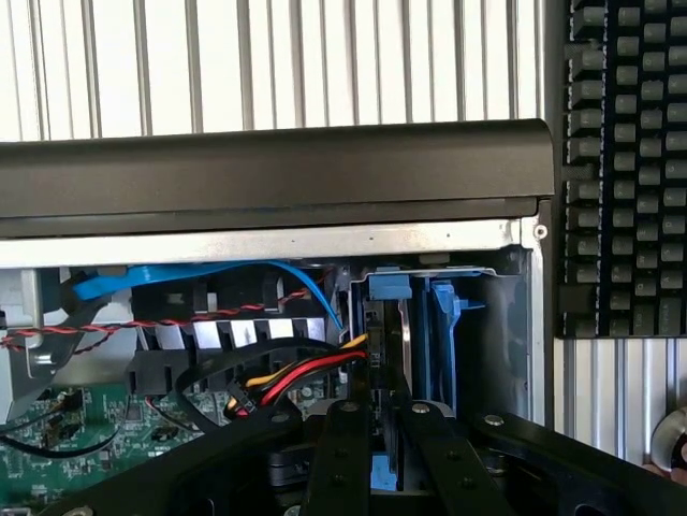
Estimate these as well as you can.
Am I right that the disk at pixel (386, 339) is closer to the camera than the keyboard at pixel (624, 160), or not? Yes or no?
Yes
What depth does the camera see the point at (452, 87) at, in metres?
Looks like 0.326 m.
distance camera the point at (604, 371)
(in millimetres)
The point at (604, 371) sits about 334 mm away.
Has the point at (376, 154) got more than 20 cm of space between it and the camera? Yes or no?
No
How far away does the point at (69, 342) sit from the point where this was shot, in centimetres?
The camera is 18.2 cm from the point at (69, 342).
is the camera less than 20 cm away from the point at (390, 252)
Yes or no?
Yes
